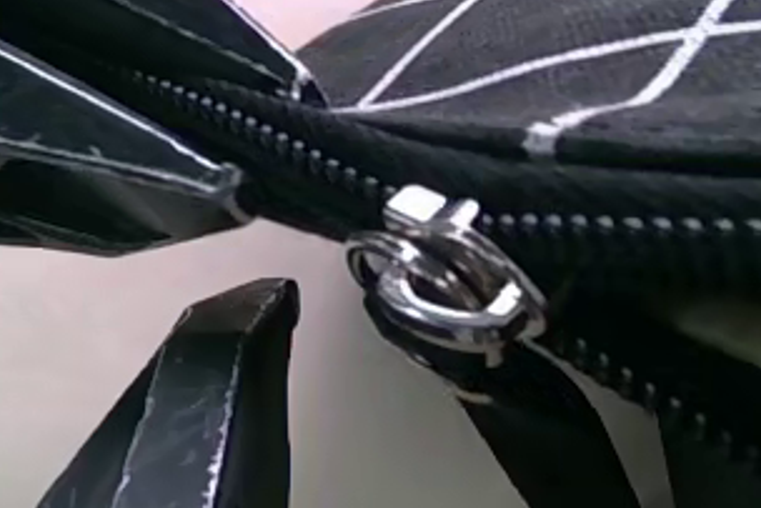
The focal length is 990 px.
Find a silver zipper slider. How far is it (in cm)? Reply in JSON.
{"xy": [444, 284], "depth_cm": 7.2}
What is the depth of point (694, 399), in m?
0.07
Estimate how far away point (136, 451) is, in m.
0.07
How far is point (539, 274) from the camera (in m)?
0.07
